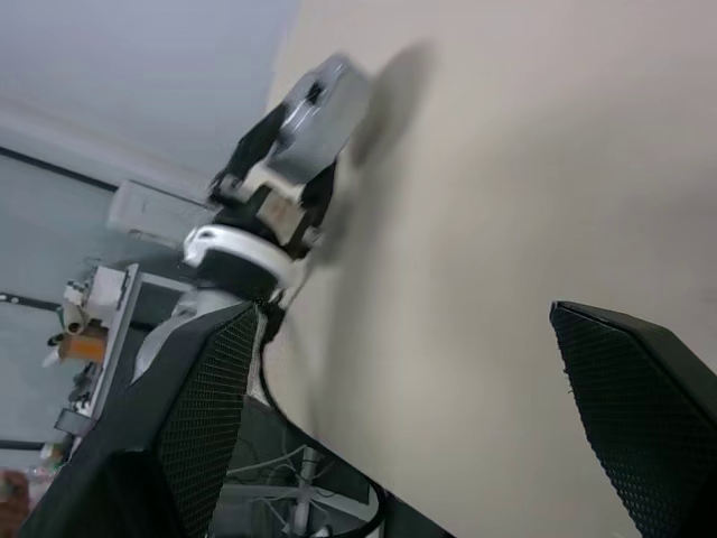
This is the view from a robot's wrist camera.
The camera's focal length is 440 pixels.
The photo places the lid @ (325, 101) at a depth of 26 centimeters.
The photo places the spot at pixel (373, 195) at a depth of 31 centimeters.
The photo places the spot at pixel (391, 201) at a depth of 28 centimeters.
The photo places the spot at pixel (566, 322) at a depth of 10 centimeters.
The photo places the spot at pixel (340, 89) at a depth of 26 centimeters.
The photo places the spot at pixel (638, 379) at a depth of 7 centimeters.
